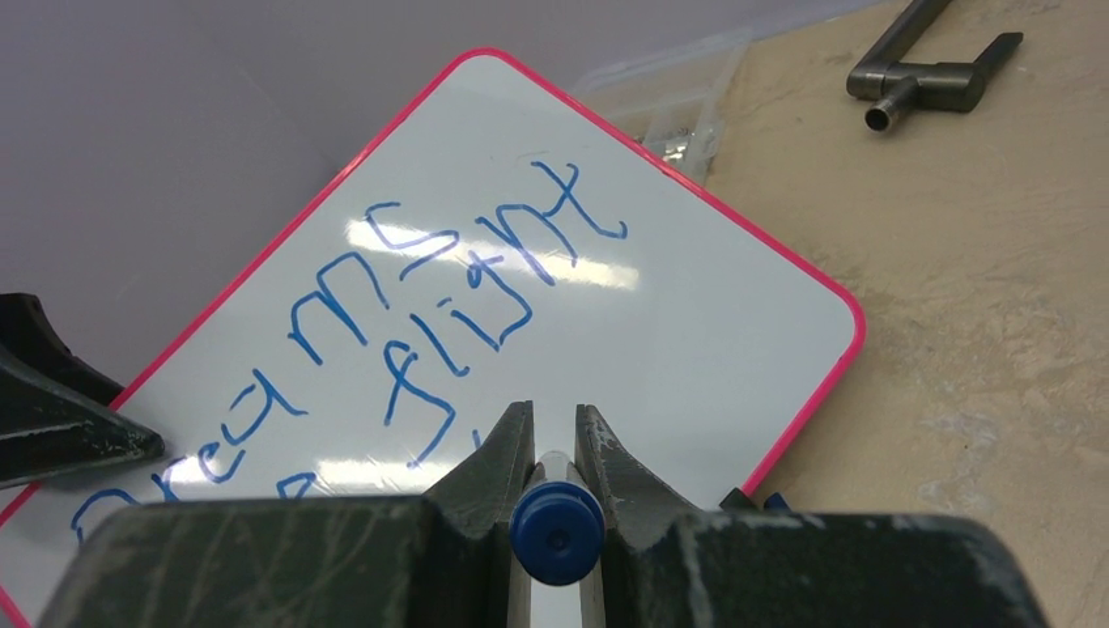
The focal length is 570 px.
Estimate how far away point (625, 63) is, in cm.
65.0
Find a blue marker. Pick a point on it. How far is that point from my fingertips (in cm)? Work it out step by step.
Where the fingertips would meet: at (557, 422), depth: about 14.8 cm
Blue marker: at (556, 526), depth: about 7.6 cm
Forward = object depth - fingertip depth = 7.6 - 14.8 = -7.2 cm
Right of the fingertips: about 0.1 cm
Down from the fingertips: about 0.1 cm
Straight-line distance = sqrt(forward^2 + right^2 + down^2) = sqrt((-7.2)^2 + 0.1^2 + 0.1^2) = 7.2 cm
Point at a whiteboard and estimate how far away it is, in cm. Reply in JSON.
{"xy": [506, 267], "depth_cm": 32.0}
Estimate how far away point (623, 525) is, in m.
0.072
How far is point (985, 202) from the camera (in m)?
0.342
